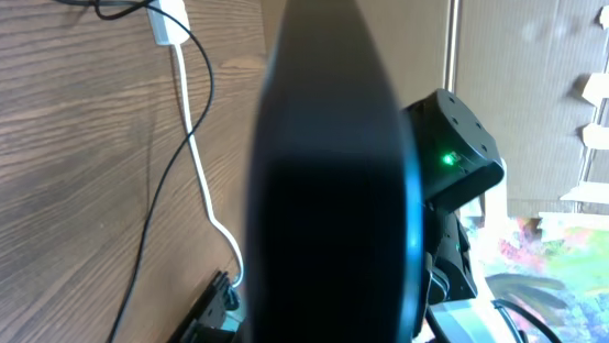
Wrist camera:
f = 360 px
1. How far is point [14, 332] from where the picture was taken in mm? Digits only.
309
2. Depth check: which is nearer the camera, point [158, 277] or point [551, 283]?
point [158, 277]
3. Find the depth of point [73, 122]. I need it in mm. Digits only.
364
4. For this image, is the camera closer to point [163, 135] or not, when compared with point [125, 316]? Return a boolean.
False
